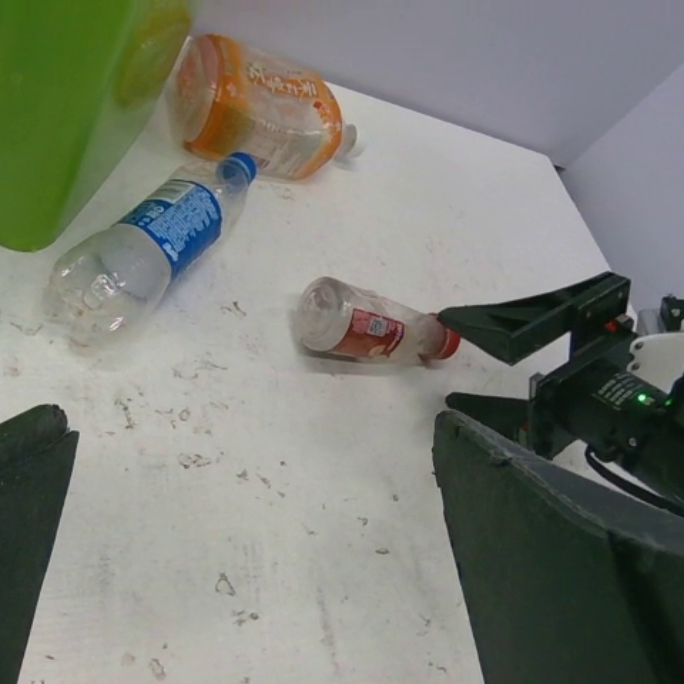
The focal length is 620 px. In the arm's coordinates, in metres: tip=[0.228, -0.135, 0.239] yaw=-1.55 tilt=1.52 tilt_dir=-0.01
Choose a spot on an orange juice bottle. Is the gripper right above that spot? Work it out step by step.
Orange juice bottle: pixel (254, 103)
Spot straight below the gripper: (58, 614)
Offset right in the image ≈ 0.066 m
Offset up in the image ≈ 0.403 m
Image right, in the arm's axes = (cos(yaw), sin(yaw)) = (cos(-1.55), sin(-1.55)) = (0.021, -1.000)
Image up, in the arm's axes = (-sin(yaw), cos(yaw)) = (1.000, 0.021)
Move = offset right · image right + offset up · image up = 0.066 · (0.021, -1.000) + 0.403 · (1.000, 0.021) = (0.404, -0.058) m
Target = tip + move = (0.228, -0.135) + (0.404, -0.058) = (0.632, -0.193) m
Distance to move = √(0.404² + (-0.058)²) = 0.408 m
Lined up (within 0.02 m)? 0.408 ≥ 0.02, so no
